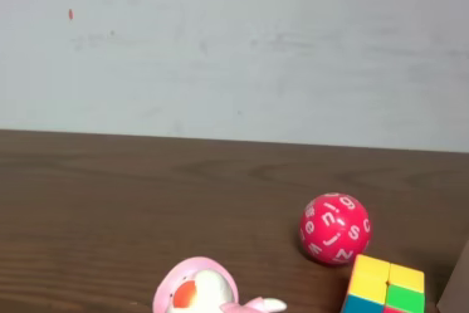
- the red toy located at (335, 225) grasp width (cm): 6
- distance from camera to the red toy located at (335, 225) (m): 0.34
